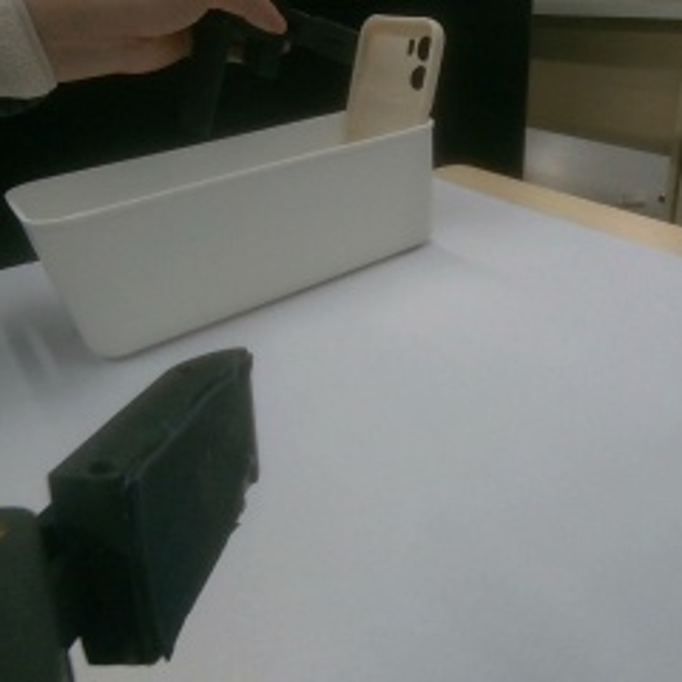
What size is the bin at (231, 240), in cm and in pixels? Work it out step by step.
True size ≈ 26.0 cm
Edge pixels: (50, 275), (429, 188)
Size in the image = sqrt((429 - 50)^2 + (275 - 188)^2) = 389 px
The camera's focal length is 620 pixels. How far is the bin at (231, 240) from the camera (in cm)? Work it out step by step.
Depth = focal length * true size / size in the image = 620 * 26.0 / 389 = 41.4 cm
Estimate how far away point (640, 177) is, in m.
2.512
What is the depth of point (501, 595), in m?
0.228
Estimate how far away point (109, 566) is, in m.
0.064
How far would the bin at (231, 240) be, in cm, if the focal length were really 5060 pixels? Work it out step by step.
Depth = focal length * true size / size in the image = 5060 * 26.0 / 389 = 338.2 cm
